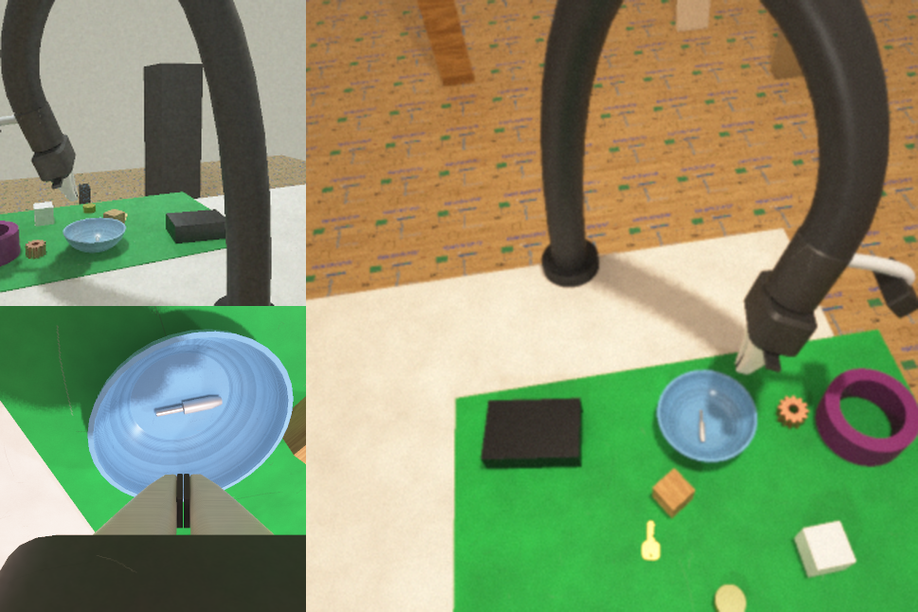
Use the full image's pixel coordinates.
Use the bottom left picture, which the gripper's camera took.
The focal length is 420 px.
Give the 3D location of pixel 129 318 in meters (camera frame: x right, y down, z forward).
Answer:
(-0.013, -0.075, 0.230)

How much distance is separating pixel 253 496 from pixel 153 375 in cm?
15.6

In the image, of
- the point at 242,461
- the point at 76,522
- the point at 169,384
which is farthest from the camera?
the point at 76,522

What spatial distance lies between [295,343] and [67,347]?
13.8cm

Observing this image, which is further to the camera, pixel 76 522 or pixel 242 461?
pixel 76 522

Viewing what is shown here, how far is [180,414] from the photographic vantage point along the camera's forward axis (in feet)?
0.904

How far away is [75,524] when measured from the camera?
1.103 feet

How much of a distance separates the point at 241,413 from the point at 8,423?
0.480ft

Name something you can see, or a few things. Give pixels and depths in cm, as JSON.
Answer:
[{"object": "bowl", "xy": [196, 436], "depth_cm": 29.0}, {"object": "plug", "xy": [192, 407], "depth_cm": 26.4}]

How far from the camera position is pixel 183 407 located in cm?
26.6

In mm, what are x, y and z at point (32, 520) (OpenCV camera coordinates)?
(-90, 46, 323)

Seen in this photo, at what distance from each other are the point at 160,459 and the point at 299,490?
14.8cm

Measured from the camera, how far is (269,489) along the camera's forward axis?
354 mm

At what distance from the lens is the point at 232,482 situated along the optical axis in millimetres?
282

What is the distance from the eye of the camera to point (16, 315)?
0.716 feet

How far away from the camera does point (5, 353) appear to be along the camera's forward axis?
23.0 cm

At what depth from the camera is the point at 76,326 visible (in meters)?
0.227

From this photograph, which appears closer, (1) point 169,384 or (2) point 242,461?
(1) point 169,384
